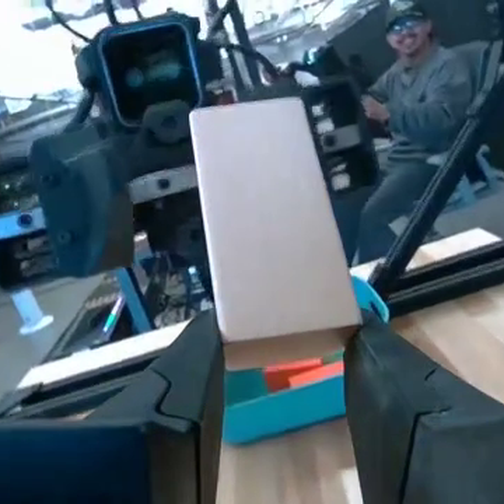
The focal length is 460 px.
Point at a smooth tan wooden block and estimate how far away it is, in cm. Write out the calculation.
Location: (282, 282)
Edge pixels: (207, 241), (334, 220)
Size in the image = √((334 − 207)² + (241 − 220)²) = 129 px
Real size ≈ 2.9 cm
Distance from the camera = focal length × real size / size in the image = 460 × 2.9 / 129 = 10.3 cm
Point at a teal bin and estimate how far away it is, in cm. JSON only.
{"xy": [263, 415], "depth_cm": 39.9}
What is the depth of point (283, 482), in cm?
36.4
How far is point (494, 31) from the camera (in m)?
0.457
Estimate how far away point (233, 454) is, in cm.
41.2
